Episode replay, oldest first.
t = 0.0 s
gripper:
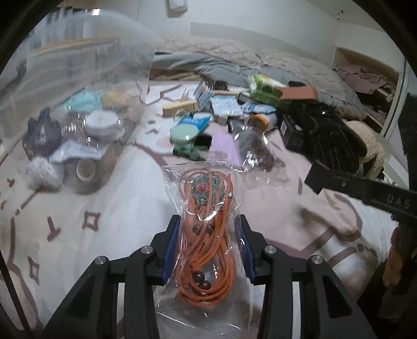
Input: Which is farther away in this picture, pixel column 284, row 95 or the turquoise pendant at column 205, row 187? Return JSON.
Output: {"estimate": "pixel column 284, row 95"}
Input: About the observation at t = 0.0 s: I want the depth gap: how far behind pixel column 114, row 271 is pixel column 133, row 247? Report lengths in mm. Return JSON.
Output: {"estimate_mm": 64}
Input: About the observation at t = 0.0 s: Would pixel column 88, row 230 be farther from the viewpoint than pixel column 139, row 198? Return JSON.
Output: {"estimate": false}
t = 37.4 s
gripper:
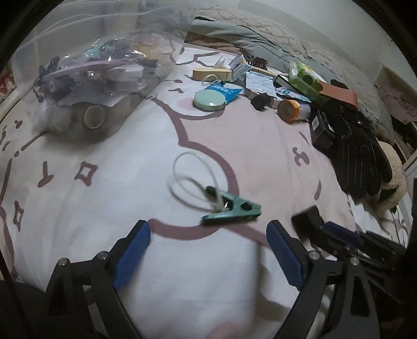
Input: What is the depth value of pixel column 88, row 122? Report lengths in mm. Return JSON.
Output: {"estimate_mm": 146}
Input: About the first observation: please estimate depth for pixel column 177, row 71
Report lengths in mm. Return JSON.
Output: {"estimate_mm": 680}
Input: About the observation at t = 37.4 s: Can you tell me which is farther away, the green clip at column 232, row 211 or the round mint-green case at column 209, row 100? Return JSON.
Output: {"estimate": "round mint-green case"}
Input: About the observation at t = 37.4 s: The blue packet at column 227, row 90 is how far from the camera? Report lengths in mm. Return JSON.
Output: {"estimate_mm": 255}
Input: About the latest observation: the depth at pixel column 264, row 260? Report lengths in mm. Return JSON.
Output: {"estimate_mm": 114}
